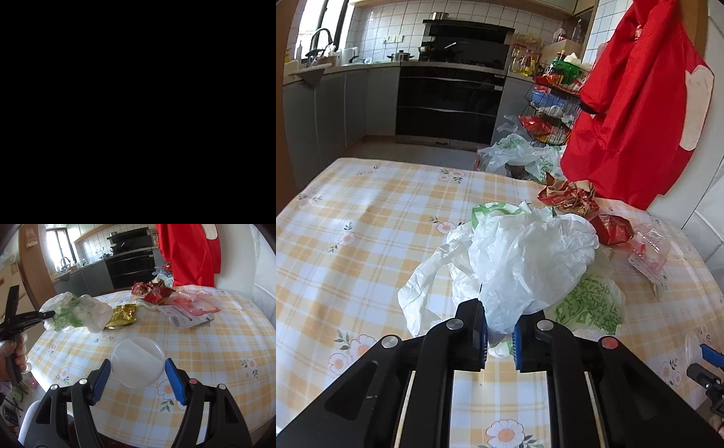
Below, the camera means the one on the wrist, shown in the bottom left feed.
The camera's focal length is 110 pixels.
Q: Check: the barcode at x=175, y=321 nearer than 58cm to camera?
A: Yes
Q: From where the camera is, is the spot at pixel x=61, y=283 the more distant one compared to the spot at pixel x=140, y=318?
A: Yes
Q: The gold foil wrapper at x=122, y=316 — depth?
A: Roughly 32.2cm
